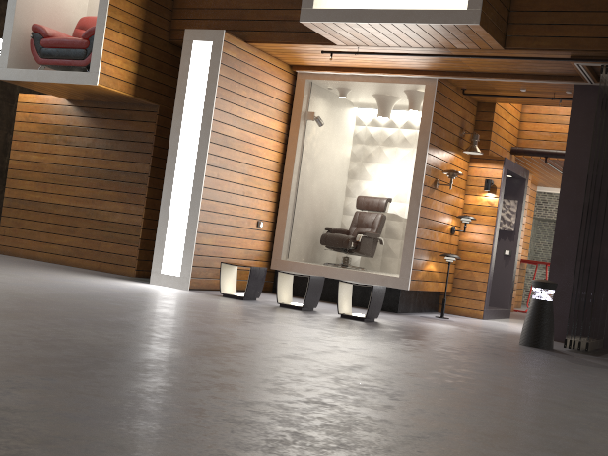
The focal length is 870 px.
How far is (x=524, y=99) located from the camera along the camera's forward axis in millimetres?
11725

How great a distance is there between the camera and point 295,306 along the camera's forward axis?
9.52m

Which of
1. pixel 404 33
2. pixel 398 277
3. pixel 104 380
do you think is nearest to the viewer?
pixel 104 380

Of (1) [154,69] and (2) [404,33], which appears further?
(1) [154,69]

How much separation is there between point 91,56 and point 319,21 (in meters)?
3.02

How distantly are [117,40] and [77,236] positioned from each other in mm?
2774

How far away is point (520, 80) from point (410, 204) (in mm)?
2026

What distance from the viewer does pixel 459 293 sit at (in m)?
12.3

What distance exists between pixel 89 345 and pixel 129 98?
658cm

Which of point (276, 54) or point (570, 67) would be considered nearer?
point (570, 67)

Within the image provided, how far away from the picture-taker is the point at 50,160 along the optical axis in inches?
477

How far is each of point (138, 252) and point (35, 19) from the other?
3224 millimetres

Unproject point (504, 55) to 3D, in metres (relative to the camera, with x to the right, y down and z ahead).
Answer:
(2.19, -1.89, 9.47)

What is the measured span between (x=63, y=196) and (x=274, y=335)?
20.2ft

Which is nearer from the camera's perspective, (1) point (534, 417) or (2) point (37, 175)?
(1) point (534, 417)

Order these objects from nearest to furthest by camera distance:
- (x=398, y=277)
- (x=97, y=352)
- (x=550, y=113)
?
(x=97, y=352) < (x=398, y=277) < (x=550, y=113)

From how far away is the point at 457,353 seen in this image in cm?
719

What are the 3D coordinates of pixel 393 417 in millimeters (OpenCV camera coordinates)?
(413, 870, 3983)

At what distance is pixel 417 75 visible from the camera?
1087cm

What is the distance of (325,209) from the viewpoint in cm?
1272

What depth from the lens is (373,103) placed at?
42.4 ft

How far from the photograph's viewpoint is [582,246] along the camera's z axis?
8885 millimetres

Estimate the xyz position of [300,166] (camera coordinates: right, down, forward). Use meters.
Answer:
(-0.05, -0.83, 11.88)
